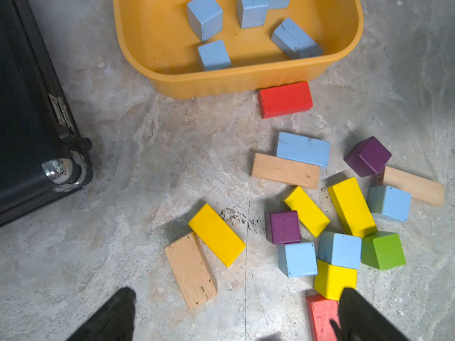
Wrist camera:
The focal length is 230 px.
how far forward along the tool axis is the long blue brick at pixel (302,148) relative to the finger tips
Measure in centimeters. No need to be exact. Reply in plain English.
The forward distance from the fingertips along the gripper's pointing direction to the long blue brick at pixel (302,148) is 18 centimeters.
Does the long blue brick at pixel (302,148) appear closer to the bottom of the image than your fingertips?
No.
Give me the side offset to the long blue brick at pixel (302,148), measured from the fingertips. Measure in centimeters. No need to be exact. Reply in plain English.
Centering the tool tip on the long blue brick at pixel (302,148) calls for a sideways translation of 8 centimeters to the right.
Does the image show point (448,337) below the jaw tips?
Yes.
